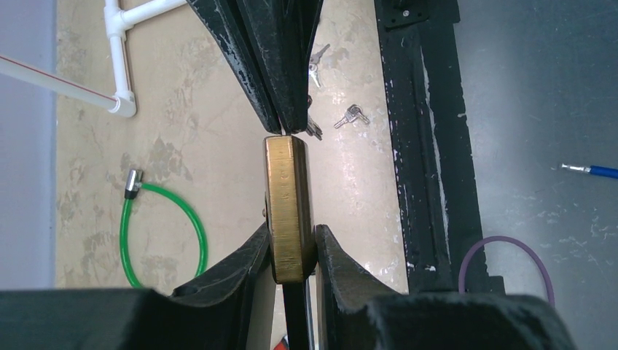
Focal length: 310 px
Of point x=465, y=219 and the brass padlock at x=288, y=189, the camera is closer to the brass padlock at x=288, y=189.
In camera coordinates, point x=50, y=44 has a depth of 71.1 cm.
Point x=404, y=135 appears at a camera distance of 48.7 cm.
